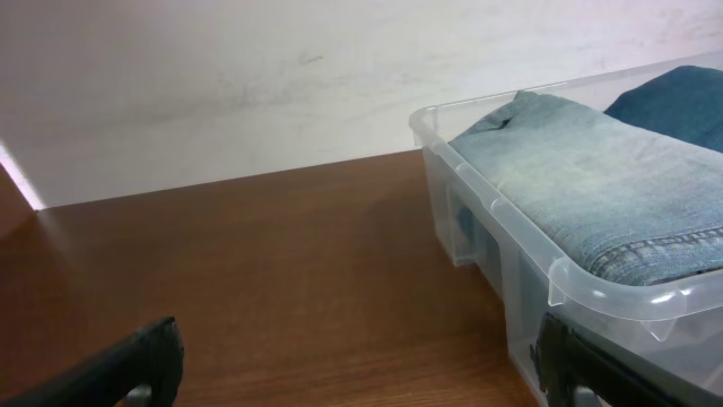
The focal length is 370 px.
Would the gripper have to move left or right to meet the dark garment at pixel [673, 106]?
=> Right
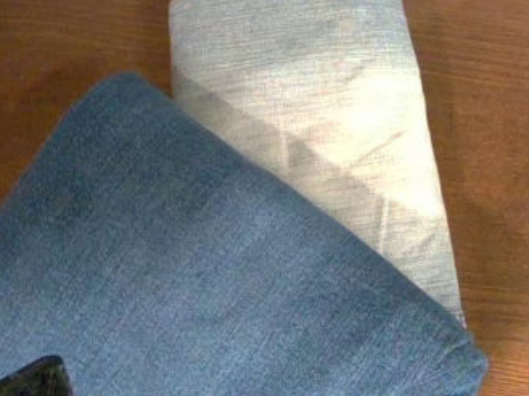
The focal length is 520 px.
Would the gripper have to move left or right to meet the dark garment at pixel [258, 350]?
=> Left
